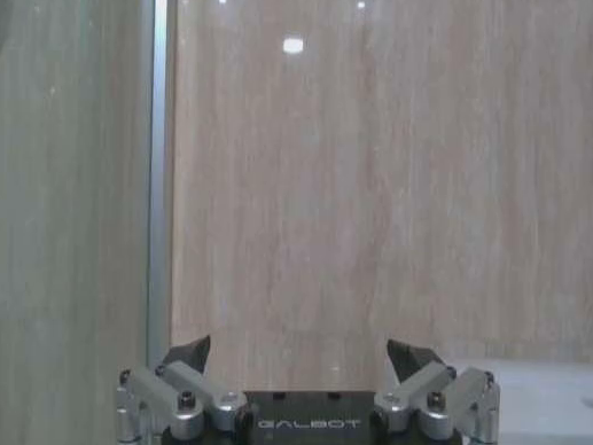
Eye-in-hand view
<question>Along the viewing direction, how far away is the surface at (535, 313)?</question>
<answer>about 639 millimeters</answer>
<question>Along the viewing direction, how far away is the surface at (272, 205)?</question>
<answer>about 649 millimeters</answer>
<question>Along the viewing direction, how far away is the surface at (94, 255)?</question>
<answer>about 616 millimeters</answer>
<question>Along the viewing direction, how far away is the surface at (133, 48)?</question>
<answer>about 634 millimeters</answer>
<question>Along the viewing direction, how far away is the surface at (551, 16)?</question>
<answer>about 673 millimeters</answer>
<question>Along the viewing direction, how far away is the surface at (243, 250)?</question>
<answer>about 643 millimeters</answer>
